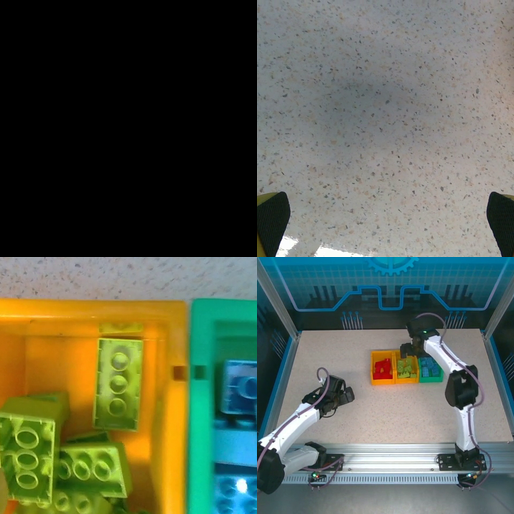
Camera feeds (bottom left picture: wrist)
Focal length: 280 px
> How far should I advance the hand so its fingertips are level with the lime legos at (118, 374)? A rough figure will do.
Around 4 in forward.
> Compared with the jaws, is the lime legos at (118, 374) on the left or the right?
Pretty sure it's left.
